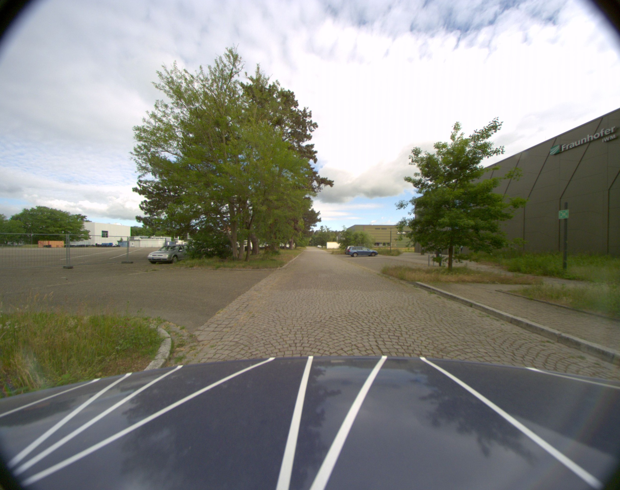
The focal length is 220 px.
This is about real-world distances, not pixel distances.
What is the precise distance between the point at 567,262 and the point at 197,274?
66.1 ft

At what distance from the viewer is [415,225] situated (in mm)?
10709

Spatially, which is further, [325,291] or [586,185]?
[586,185]

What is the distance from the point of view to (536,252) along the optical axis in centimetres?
1781

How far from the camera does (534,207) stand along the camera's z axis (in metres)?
18.6

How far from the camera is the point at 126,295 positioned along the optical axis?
699 centimetres

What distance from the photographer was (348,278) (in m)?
11.0

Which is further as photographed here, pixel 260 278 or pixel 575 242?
pixel 575 242

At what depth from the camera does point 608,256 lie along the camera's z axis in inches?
552

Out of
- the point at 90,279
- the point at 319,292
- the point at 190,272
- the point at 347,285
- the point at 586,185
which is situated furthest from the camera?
the point at 586,185

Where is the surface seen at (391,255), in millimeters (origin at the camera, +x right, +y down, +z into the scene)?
(11669, 1110, 31498)

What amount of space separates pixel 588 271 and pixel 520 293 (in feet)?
22.6

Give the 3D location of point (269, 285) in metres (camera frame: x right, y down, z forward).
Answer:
(-1.79, 1.63, 9.29)

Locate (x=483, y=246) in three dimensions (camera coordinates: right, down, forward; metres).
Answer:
(8.18, -0.07, 10.33)

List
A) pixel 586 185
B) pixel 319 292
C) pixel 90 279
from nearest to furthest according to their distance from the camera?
pixel 319 292 < pixel 90 279 < pixel 586 185

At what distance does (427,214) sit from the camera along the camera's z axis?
10.1m

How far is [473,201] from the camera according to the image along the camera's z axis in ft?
31.5

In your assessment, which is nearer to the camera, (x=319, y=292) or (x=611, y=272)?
(x=319, y=292)

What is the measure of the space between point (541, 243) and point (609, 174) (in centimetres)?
602

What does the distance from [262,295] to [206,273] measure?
6397 mm

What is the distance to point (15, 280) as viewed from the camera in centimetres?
933

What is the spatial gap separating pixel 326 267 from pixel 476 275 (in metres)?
8.73

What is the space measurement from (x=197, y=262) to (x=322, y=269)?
828 centimetres
